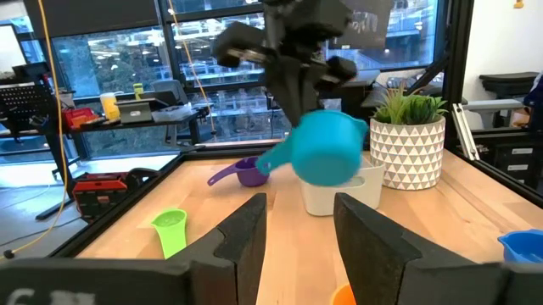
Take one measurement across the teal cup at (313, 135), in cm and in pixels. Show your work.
Actual size ≈ 8.3 cm
Edge pixels: (305, 181), (319, 110)
Size in the image = sqrt((319 - 305)^2 + (181 - 110)^2) = 72 px
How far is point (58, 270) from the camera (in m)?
0.035
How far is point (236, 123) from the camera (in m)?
3.437
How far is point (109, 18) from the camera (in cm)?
302.1
